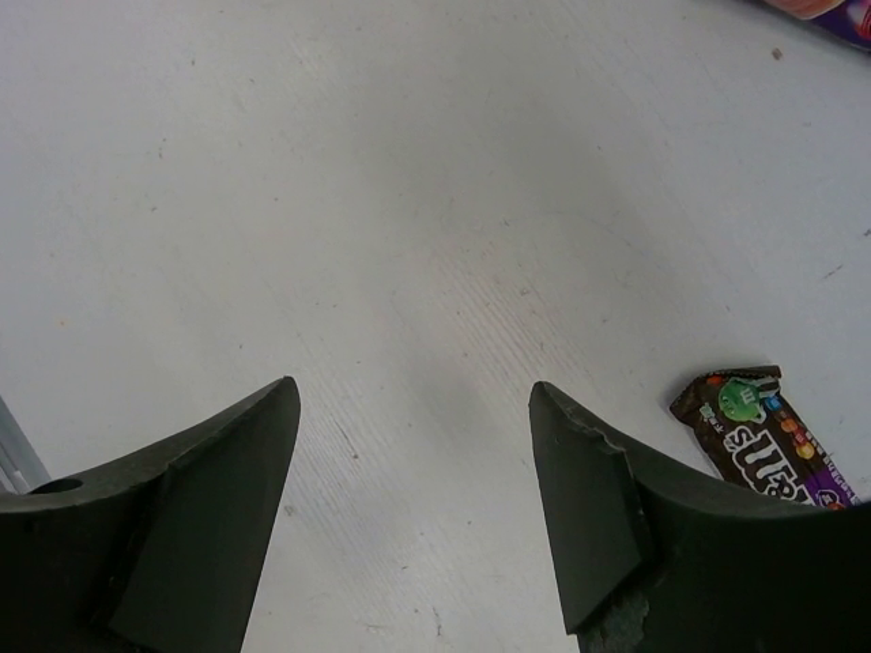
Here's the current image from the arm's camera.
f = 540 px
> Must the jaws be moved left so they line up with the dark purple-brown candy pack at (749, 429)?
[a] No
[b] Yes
a
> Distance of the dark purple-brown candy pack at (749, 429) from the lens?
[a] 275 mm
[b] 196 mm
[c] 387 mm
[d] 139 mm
a
